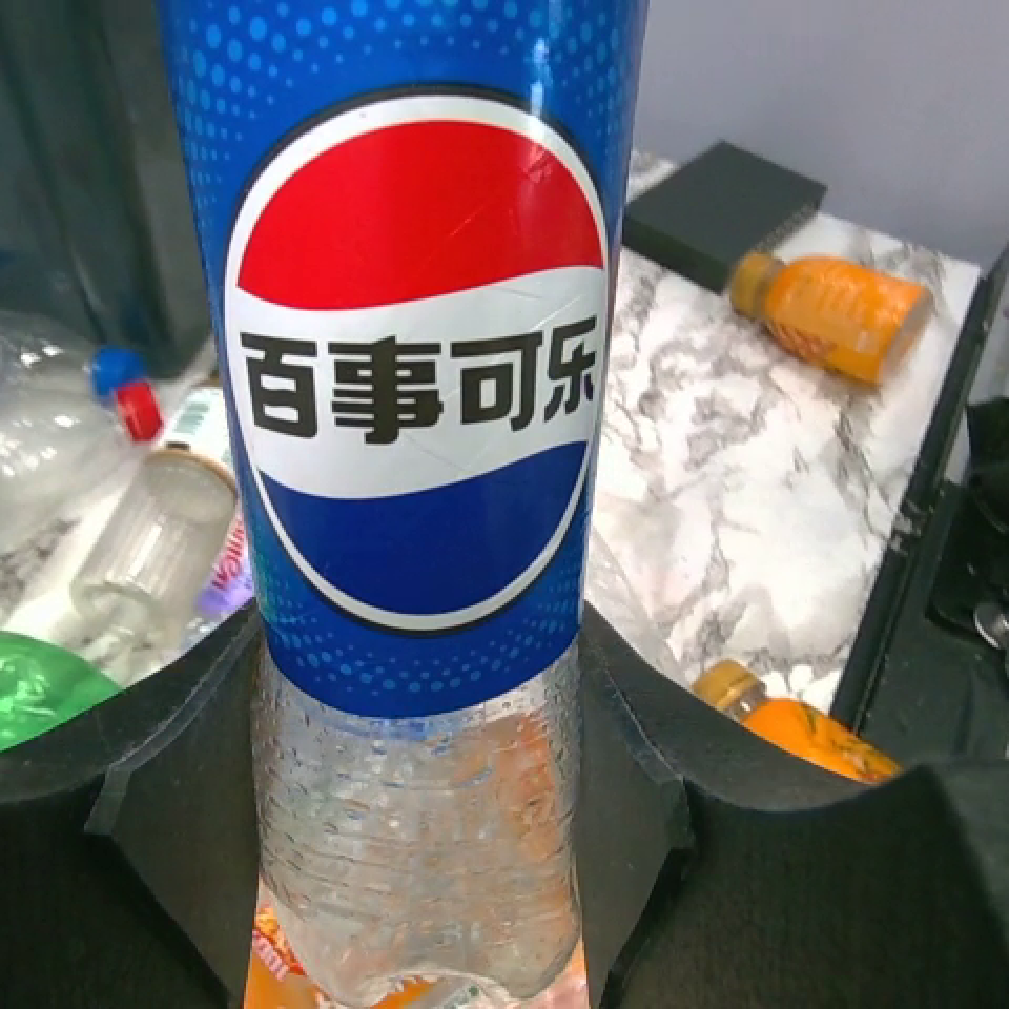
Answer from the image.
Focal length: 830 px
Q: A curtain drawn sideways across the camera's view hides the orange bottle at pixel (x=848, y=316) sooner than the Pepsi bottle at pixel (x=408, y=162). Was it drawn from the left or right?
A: right
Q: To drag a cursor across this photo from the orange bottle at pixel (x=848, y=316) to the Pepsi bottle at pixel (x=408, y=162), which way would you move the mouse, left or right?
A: left
